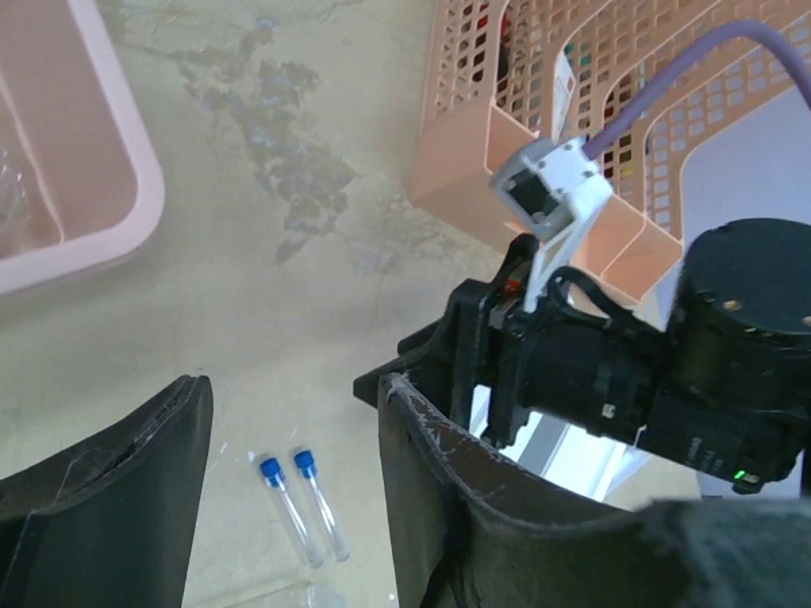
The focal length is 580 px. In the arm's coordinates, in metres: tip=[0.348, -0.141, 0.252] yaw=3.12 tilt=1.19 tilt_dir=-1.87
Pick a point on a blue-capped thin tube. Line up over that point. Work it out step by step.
Blue-capped thin tube: at (304, 460)
Going straight down, the gripper lands at: (78, 422)
Offset right in the picture ≈ 0.154 m
Offset up in the picture ≈ -0.022 m
Picture right, in the arm's axes = (cos(yaw), sin(yaw)) = (cos(3.12), sin(3.12)) = (-1.000, 0.022)
Picture up, in the arm's axes = (-sin(yaw), cos(yaw)) = (-0.022, -1.000)
Move = offset right × picture right + offset up × picture up = 0.154 × (-1.000, 0.022) + (-0.022) × (-0.022, -1.000) = (-0.154, 0.025) m
Goal = tip + move = (0.348, -0.141) + (-0.154, 0.025) = (0.194, -0.116) m
Length of the move = √((-0.154)² + 0.025²) = 0.156 m
Lined up before the move (within 0.02 m)? 0.156 ≥ 0.02, so no
